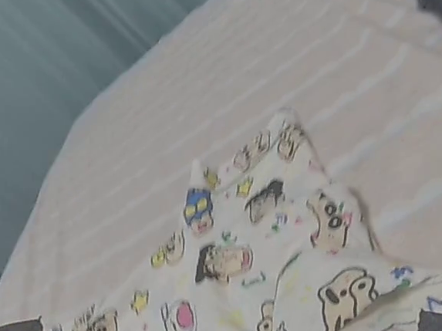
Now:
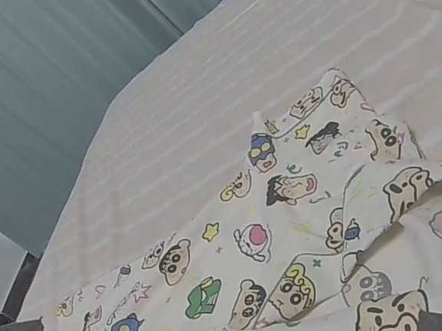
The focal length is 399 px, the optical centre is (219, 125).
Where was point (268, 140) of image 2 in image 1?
[205, 195]
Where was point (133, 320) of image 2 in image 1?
out of view
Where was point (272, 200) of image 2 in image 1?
[202, 275]
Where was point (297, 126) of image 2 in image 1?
[240, 179]
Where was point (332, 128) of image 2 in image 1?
[276, 188]
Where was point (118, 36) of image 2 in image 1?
[83, 50]
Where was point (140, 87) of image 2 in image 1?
[101, 108]
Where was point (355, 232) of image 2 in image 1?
out of view
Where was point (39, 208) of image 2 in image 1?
[9, 227]
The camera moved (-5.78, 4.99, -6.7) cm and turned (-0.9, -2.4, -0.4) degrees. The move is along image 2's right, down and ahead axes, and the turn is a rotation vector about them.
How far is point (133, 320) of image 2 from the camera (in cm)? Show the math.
In image 1: out of view, so can't triangulate
Depth ~ 43.7 cm
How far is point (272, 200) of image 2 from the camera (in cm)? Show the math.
In image 1: (202, 275)
Lens distortion: too large to triangulate
Depth ~ 40.7 cm
